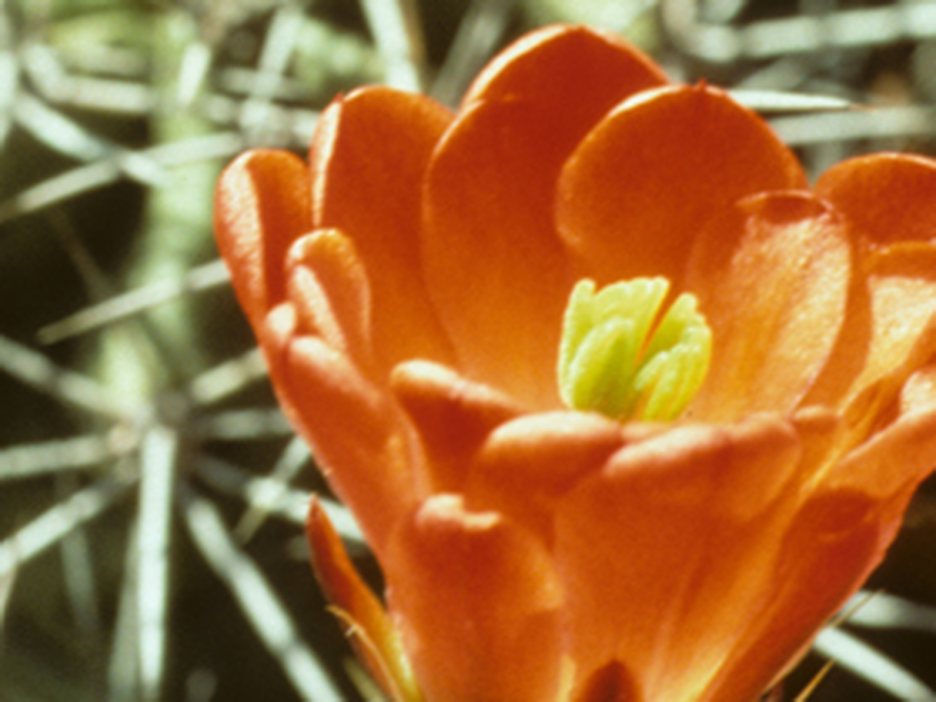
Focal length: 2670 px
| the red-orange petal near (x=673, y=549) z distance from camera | 13.4 cm |
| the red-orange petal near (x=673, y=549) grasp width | 1.3 cm |
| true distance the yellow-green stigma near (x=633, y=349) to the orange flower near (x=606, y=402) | 0.3 cm |
